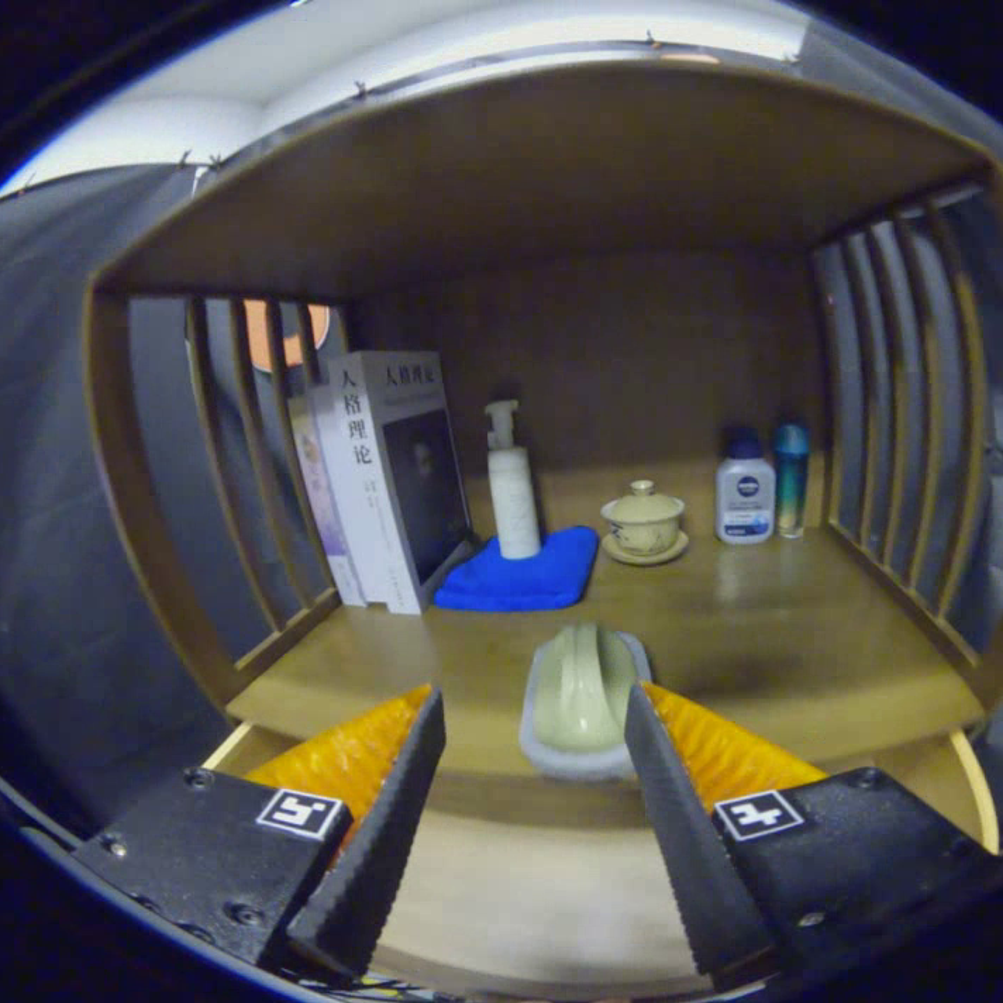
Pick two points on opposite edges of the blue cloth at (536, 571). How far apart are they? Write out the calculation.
Real size ≈ 13.9 cm
Opposite edges: (442, 585), (591, 564)
Apparent size = √((591 - 442)² + (585 - 564)²) = 150 px
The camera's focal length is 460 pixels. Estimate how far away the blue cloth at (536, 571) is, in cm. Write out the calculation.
Distance = focal length · real size / apparent size = 460 · 13.9 / 150 = 42.6 cm
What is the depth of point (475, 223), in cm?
28.3
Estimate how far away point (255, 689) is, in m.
0.283
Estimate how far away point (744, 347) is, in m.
0.410
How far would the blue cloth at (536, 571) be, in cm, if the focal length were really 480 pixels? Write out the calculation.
Distance = focal length · real size / apparent size = 480 · 13.9 / 150 = 44.5 cm
